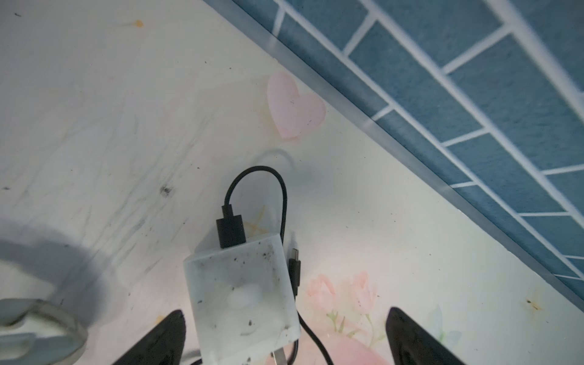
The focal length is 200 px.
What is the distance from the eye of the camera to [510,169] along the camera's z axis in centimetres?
18.3

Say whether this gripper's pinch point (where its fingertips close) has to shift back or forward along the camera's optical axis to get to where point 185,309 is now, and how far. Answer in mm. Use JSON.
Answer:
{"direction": "forward", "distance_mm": 34}

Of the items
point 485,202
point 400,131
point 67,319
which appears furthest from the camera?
point 485,202

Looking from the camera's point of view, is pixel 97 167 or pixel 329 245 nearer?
pixel 97 167

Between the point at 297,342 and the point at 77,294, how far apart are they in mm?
136

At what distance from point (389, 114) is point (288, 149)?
11.3cm

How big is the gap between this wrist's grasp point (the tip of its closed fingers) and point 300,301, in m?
0.061

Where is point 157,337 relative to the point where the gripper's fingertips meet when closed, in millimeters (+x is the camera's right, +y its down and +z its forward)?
(-47, -3, -18)

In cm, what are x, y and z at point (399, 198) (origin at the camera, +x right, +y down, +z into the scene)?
(10.7, 0.0, 19.0)

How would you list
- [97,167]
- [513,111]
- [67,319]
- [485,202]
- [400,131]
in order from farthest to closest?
1. [485,202]
2. [400,131]
3. [513,111]
4. [97,167]
5. [67,319]

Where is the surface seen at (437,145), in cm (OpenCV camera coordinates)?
(15.0, -4.9, 20.0)

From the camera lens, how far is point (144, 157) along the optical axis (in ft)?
0.428

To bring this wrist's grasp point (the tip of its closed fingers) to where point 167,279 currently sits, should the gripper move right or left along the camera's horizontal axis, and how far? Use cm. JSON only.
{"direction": "left", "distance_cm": 7.1}

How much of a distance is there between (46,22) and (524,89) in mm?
299

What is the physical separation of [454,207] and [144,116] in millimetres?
283

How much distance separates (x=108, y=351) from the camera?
0.372ft

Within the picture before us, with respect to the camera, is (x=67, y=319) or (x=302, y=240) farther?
(x=302, y=240)

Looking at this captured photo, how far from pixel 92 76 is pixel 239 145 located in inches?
3.75

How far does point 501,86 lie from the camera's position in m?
0.136

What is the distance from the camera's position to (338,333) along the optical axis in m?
0.157

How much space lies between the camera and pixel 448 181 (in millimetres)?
235

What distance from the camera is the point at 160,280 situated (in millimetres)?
125

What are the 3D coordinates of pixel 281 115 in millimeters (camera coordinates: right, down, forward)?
(-2, -62, 162)

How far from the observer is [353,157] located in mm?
179

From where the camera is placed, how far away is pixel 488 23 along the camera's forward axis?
0.116 meters

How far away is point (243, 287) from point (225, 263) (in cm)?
1.6
